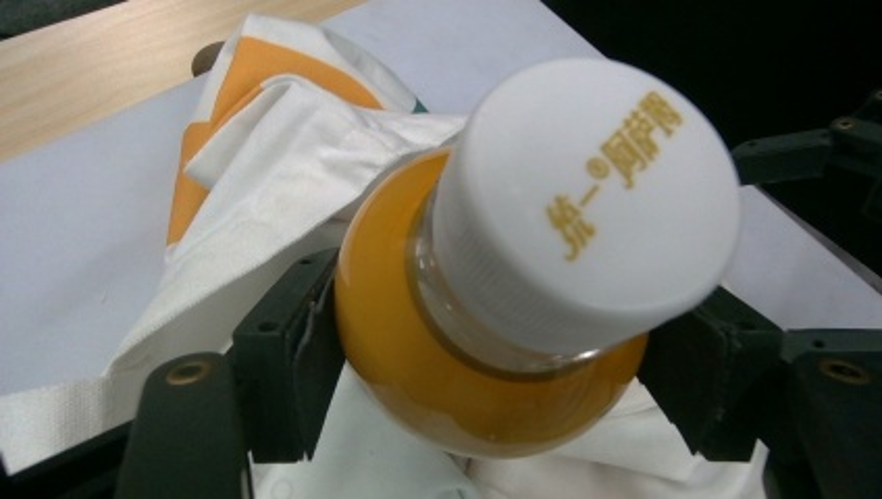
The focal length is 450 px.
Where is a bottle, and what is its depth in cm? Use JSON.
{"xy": [539, 242], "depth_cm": 4.6}
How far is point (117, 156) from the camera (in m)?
0.245
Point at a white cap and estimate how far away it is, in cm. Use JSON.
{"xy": [585, 208], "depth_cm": 4.7}
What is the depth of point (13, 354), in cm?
19.9
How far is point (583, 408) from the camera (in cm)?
7.8
